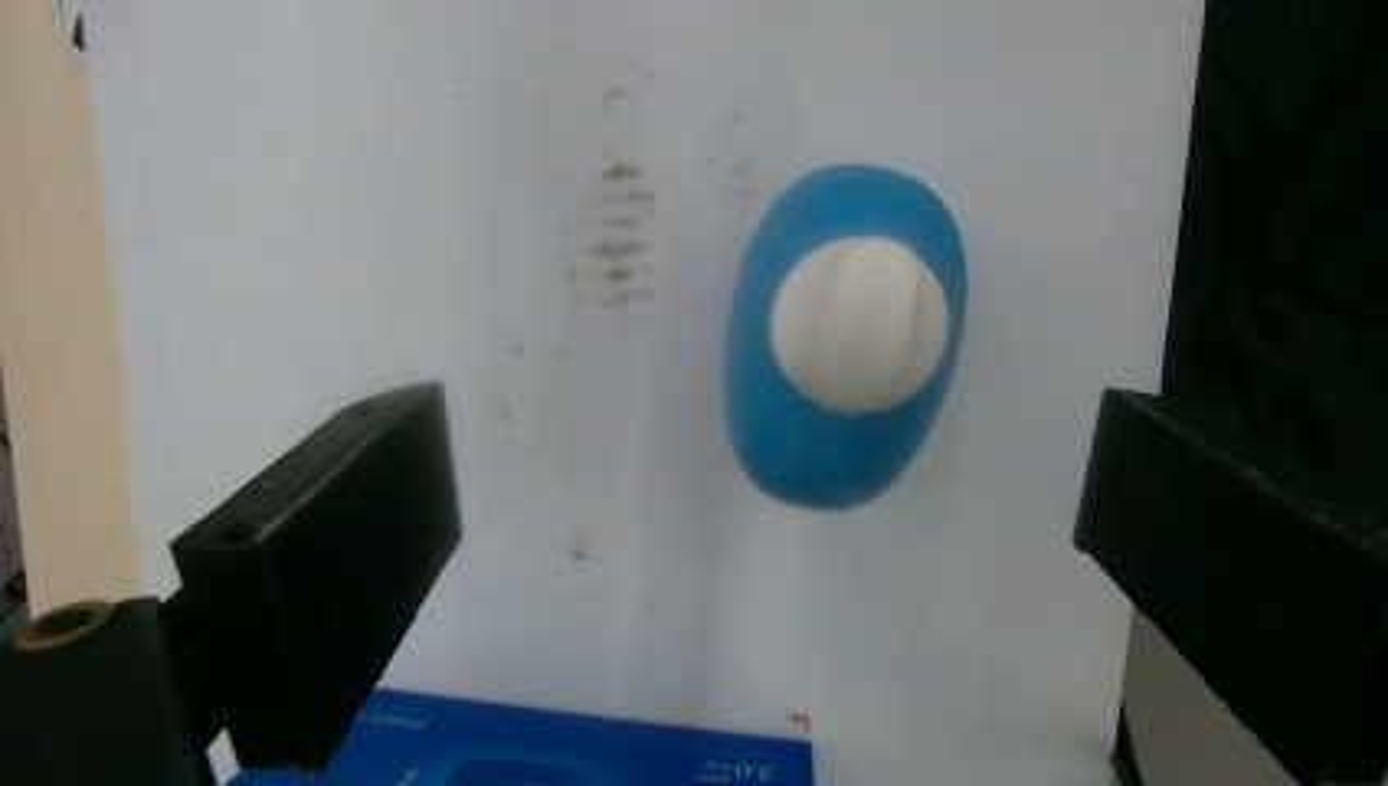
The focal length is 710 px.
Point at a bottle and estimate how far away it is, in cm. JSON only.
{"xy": [846, 394], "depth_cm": 13.5}
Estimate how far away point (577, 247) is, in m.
0.325
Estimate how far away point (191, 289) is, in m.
0.351
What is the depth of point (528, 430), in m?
0.340
